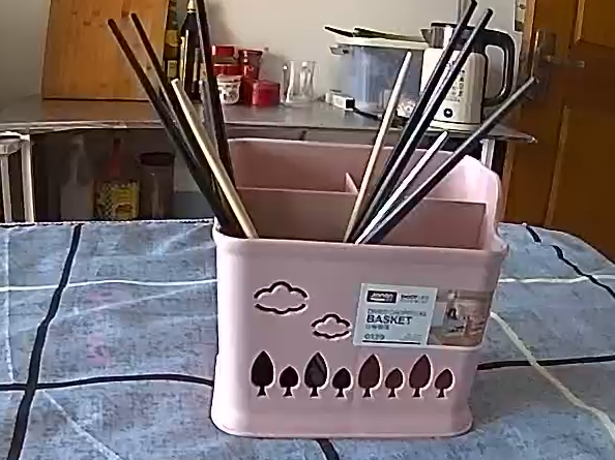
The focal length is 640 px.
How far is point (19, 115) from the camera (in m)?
1.196
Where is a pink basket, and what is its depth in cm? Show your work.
Position in the image: (333, 339)
Edges: (217, 286), (490, 297)
Span in the image = sqrt((490 - 217)^2 + (297 - 286)^2) = 273 px
Physical span: about 13.7 cm
Depth = focal length * physical span / span in the image = 640 * 13.7 / 273 = 32.1 cm
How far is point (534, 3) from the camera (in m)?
1.346
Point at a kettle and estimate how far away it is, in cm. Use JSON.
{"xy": [466, 106], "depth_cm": 131.7}
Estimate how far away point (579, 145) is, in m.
1.539
